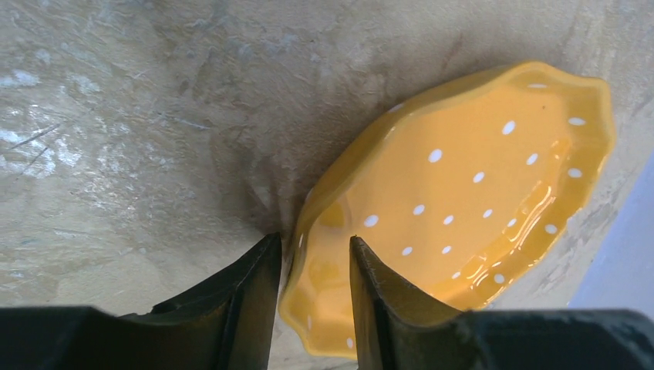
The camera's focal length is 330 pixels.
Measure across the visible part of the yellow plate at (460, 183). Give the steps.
Physical size ≈ 17.1 cm
Opposite edges: (291, 326), (594, 78)
Size in pixels = √((594 − 291)² + (326 − 78)²) = 392 px
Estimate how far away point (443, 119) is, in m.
0.138
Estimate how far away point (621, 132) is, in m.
0.223
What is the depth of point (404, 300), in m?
0.078
